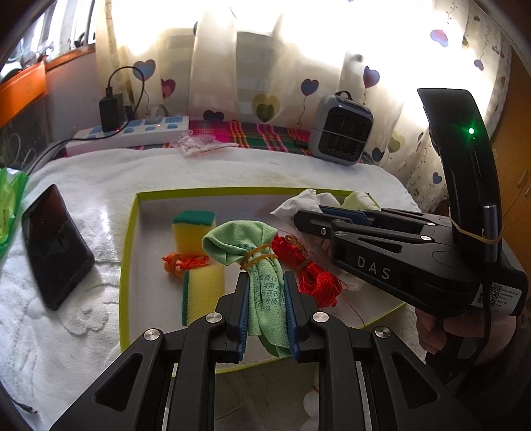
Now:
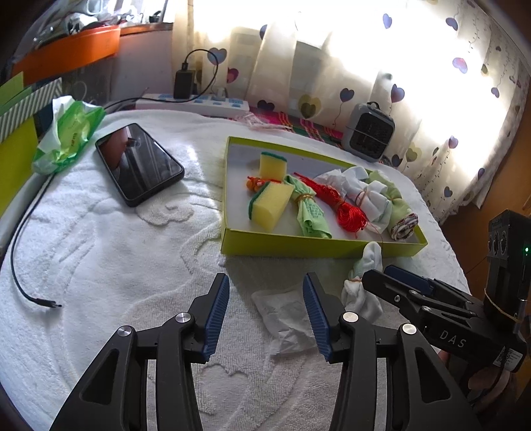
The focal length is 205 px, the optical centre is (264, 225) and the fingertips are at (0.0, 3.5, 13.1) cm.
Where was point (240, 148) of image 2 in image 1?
[158, 204]
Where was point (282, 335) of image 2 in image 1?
out of view
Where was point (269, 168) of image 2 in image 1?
[189, 240]
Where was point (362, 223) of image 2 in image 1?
[334, 296]
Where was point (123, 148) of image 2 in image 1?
[41, 225]
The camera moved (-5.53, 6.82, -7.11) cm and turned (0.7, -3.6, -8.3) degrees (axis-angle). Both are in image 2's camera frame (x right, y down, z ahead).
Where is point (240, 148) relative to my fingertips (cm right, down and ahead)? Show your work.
Same point in image 1: (158, 204)
Lens distortion: too large to triangulate
Depth ~ 24.8 cm
Right of the camera ~ -3.2 cm
Down from the camera ~ -9.9 cm
Offset = (right, down, depth) - fingertips = (-3.2, -9.9, 24.8) - (0.0, 3.5, 13.1) = (-3.2, -13.4, 11.7) cm
Between the fingers? no
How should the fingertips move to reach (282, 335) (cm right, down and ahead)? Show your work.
Same point in image 1: out of view, so can't triangulate
Depth ~ 13.2 cm
Right of the camera ~ 1.2 cm
Down from the camera ~ 7.9 cm
Offset = (right, down, depth) - fingertips = (1.2, 7.9, 13.2) - (0.0, 3.5, 13.1) = (1.2, 4.4, 0.1) cm
Between the fingers? no
